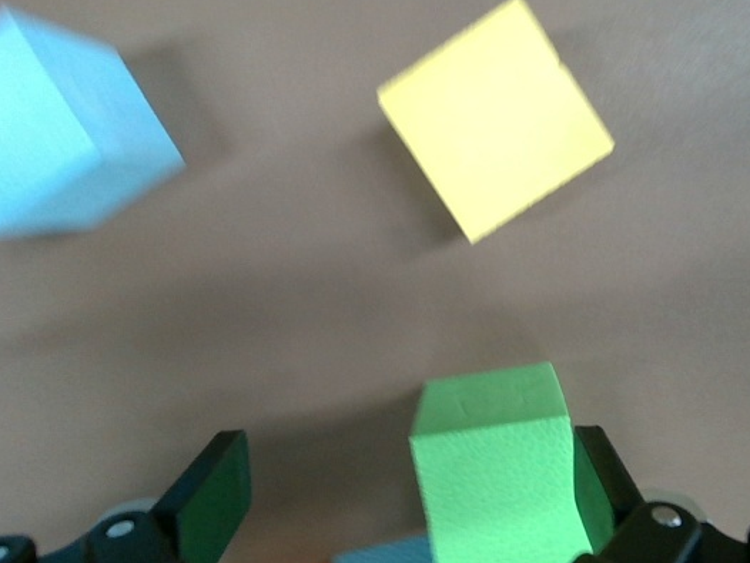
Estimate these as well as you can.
### If you swept your gaze across the photo from one side edge to the other, which edge, right or left, should you start from to reach the green block at pixel x=491, y=441 as early as possible?
right

### Going from the top of the image toward the bottom, which do you get to later: the green block at pixel x=491, y=441 or the yellow block at pixel x=494, y=117?
the green block

